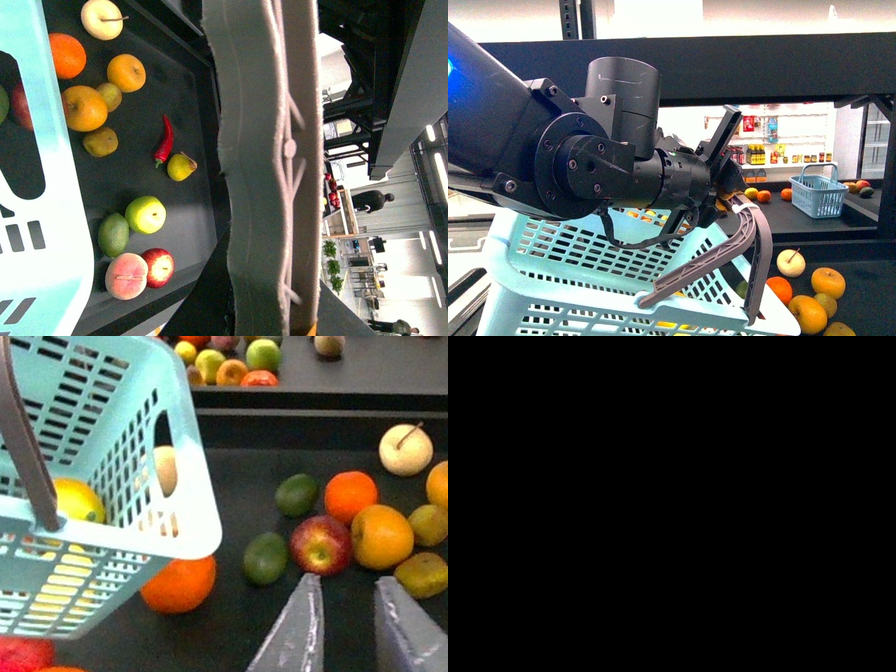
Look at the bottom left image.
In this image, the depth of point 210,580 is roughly 67 cm.
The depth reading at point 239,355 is 147 cm.
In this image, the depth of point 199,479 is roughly 44 cm.
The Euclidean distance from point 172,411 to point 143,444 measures 7 cm.
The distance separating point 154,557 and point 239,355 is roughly 116 cm.
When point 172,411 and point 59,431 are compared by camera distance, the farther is point 59,431.
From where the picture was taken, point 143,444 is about 57 cm away.
